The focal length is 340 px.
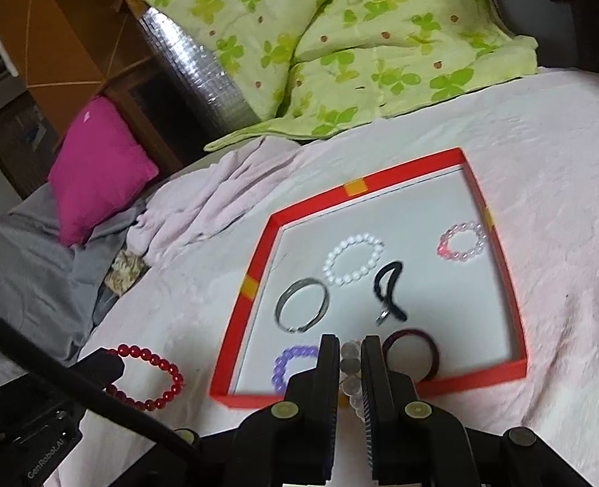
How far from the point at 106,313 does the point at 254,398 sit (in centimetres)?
64.6

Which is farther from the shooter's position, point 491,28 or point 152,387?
point 491,28

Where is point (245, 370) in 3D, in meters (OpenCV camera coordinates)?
(-0.057, 0.126, 0.319)

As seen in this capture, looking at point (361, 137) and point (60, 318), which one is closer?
point (361, 137)

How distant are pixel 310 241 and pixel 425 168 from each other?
6.46 inches

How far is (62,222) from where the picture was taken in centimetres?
83.4

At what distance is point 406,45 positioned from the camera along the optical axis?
2.121ft

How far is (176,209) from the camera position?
724 mm

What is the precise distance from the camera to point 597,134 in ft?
0.903

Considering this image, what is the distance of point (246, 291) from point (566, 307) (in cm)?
32.0

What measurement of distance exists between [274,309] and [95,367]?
0.203 meters

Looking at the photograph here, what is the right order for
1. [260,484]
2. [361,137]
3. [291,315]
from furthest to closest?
[361,137] → [291,315] → [260,484]

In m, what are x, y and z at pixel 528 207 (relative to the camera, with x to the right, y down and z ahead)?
(0.219, -0.037, 0.271)

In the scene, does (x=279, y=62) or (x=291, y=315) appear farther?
(x=279, y=62)

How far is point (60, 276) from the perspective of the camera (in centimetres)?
76.6

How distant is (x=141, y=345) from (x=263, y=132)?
1.695ft

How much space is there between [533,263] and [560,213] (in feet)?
0.221

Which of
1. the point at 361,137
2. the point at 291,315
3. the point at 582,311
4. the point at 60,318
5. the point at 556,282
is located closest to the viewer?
the point at 582,311

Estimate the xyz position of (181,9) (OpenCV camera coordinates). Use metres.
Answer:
(-0.379, -0.698, 0.795)

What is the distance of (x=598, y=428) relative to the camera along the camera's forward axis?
0.392ft

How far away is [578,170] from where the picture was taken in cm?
26.2

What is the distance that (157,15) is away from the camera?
2.816 ft

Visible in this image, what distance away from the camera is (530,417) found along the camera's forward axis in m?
0.153
